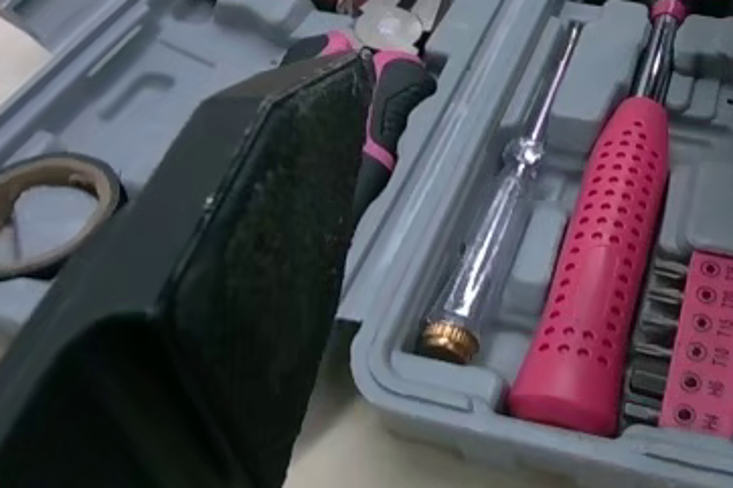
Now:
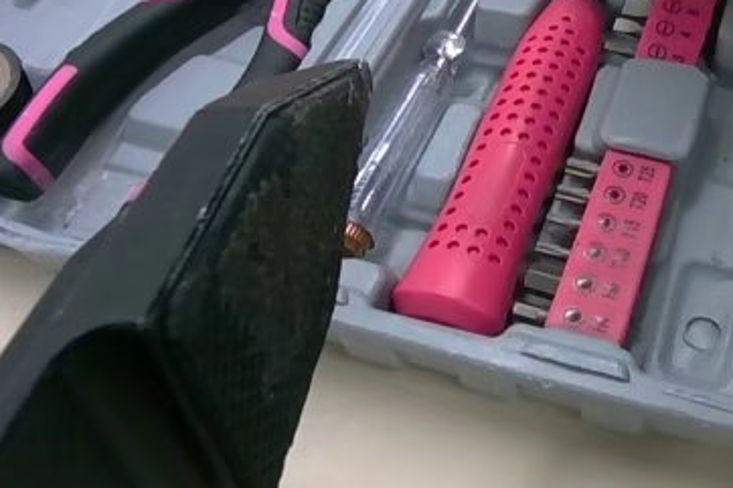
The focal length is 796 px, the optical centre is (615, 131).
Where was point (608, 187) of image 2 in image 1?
[699, 287]
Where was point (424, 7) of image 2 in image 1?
[502, 115]
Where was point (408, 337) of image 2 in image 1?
[530, 441]
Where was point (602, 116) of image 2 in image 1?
[683, 218]
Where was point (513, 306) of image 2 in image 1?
[624, 407]
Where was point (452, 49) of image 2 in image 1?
[530, 155]
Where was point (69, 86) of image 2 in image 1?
hidden
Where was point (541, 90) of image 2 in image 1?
[625, 194]
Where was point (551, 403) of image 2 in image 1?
out of view
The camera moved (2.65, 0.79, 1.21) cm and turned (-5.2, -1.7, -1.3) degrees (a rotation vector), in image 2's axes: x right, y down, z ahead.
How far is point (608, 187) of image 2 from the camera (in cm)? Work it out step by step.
Match in image 1: (699, 287)
Lens distortion: small
With the camera's turn undone = (699, 287) rotated by (5.2, 1.7, 1.3) degrees = (719, 216)
Disparity in x = 719 − 608 = 111 px
Pixels from centre = 719 − 615 = 104 px
Depth = (focal length × move right − pixels from centre × move ahead) / disparity = (796 × 2.65 − 104 × 1.21) / 111 = (2109.4 − 125.84) / 111 = 1983.56 / 111 = 17.9 cm
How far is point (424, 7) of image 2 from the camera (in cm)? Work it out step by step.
Match in image 1: (502, 115)
Lens distortion: small
With the camera's turn undone = (502, 115) rotated by (5.2, 1.7, 1.3) degrees = (527, 40)
Disparity in x = 527 − 424 = 103 px
Pixels from centre = 527 − 615 = -88 px
Depth = (focal length × move right − pixels from centre × move ahead) / disparity = (796 × 2.65 − (-88) × 1.21) / 103 = (2109.4 − (-106.48)) / 103 = 2215.88 / 103 = 21.5 cm
